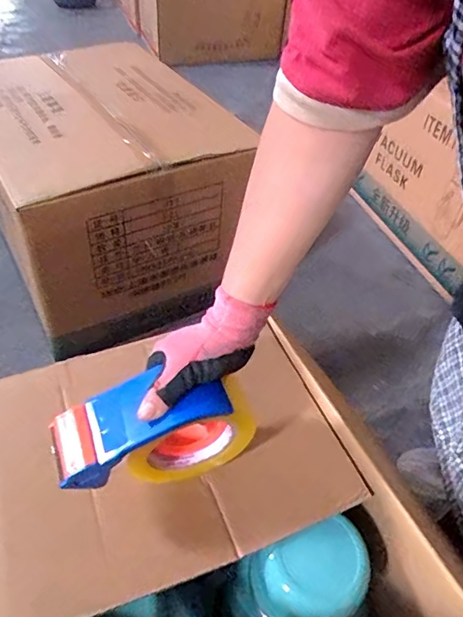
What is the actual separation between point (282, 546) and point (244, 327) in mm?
207

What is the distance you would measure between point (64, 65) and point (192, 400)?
1122mm

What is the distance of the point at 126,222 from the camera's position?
0.873 metres

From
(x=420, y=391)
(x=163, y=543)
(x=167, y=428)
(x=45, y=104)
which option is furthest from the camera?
(x=420, y=391)

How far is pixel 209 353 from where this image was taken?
39.6cm

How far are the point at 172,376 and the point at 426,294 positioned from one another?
39.29 inches

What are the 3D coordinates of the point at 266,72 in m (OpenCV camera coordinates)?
(0.178, -1.207, 2.376)

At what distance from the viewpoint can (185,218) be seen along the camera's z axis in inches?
38.16

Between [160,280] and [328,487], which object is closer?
[328,487]

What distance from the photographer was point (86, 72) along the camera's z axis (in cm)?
129.8

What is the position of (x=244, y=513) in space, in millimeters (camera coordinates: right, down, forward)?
(12, 191, 460)

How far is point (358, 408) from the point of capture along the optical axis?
3.440 feet

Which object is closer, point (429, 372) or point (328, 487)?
point (328, 487)

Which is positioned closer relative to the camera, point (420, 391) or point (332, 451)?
point (332, 451)

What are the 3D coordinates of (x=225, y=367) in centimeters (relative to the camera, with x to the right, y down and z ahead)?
(-0.5, 5.0, 41.0)

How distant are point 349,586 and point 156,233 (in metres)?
0.689

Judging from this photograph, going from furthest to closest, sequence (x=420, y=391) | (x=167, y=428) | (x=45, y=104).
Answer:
(x=420, y=391) → (x=45, y=104) → (x=167, y=428)

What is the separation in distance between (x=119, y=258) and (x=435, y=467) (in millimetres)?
719

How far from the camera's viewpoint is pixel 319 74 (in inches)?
11.49

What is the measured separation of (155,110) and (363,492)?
849 millimetres

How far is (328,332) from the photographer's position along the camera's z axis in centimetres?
115.2

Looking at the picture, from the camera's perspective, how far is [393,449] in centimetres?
98.6

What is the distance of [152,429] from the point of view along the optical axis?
385 mm
